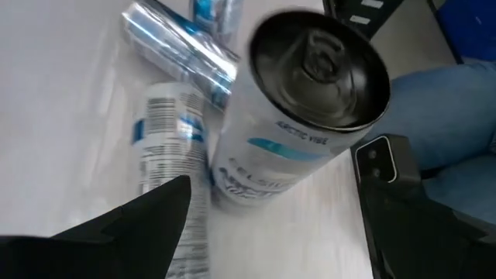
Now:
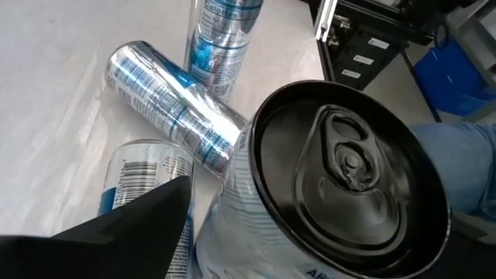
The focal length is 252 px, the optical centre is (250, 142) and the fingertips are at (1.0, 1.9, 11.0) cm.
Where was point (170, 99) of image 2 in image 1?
[179, 48]
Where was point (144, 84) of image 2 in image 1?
[155, 36]
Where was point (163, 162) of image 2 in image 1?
[179, 97]
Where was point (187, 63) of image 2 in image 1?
[192, 14]
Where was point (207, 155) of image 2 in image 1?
[215, 94]
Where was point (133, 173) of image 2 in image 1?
[156, 106]
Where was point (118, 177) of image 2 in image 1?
[145, 110]
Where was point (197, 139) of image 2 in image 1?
[205, 82]
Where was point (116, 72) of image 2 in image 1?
[130, 26]
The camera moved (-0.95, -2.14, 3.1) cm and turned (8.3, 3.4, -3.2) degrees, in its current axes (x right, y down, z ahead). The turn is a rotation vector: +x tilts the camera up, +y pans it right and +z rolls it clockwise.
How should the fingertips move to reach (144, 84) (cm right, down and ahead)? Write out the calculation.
In image 1: (155, 36)
Lens distortion: small, but the shift is too small to rely on once the turn is undone
Depth ≈ 19.3 cm
Right of the camera = (x - centre x) * depth / focal length = (144 - 250) * 19.3 / 252 = -8.1 cm
Down from the camera = (y - centre y) * depth / focal length = (84 - 142) * 19.3 / 252 = -4.4 cm
Offset = (right, down, depth) - fingertips = (-8.1, -4.4, 19.3) - (1.0, 1.9, 11.0) = (-9.1, -6.3, 8.3) cm
Would closing now pinch that exact spot? no
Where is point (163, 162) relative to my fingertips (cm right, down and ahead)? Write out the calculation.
In image 1: (179, 97)
Lens distortion: small
With the camera's turn undone = (179, 97) rotated by (-8.3, -3.4, 3.2) degrees = (165, 129)
Parallax in y = 129 - 162 = -33 px
Pixels from centre = 129 - 142 = -13 px
Depth = (focal length * move down - pixels from centre * move ahead) / parallax = (252 * (-2.14) - (-13) * 3.1) / (-33) = (-539.28 - (-40.3)) / (-33) = -498.98 / (-33) = 15.1 cm
Right of the camera = (x - centre x) * depth / focal length = (163 - 250) * 15.1 / 252 = -5.2 cm
Down from the camera = (y - centre y) * depth / focal length = (162 - 142) * 15.1 / 252 = 1.2 cm
Offset = (right, down, depth) - fingertips = (-5.2, 1.2, 15.1) - (1.0, 1.9, 11.0) = (-6.2, -0.7, 4.1) cm
Would closing now pinch that exact spot? no
